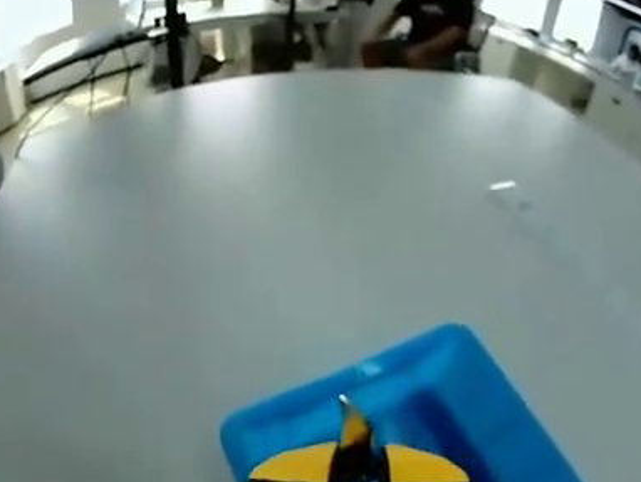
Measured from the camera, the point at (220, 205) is 30.6 centimetres away.
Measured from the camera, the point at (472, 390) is 15.2 centimetres away.
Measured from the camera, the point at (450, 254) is 27.5 centimetres away.
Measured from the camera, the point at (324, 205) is 31.3 centimetres away.
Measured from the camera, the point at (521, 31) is 325.2 centimetres away.
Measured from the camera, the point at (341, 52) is 191.0 centimetres away.
